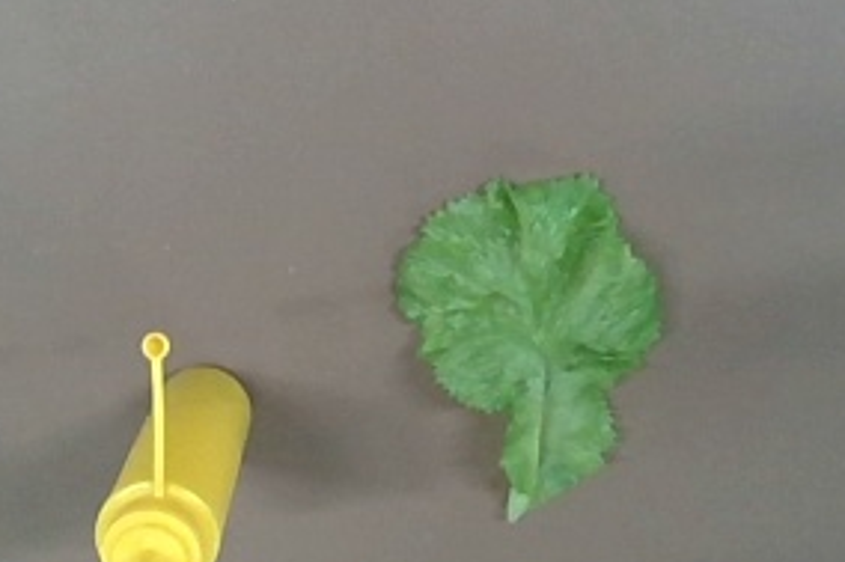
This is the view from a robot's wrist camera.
> Hey, how wide's the green lettuce leaf? Tell me briefly.
Best guess: 11.0 cm.
> What depth would a depth sensor at the camera report for the yellow squeeze bottle? Tell me briefly.
About 28.8 cm from the camera.
> what depth is the green lettuce leaf at
Tell me briefly.
About 54.4 cm.
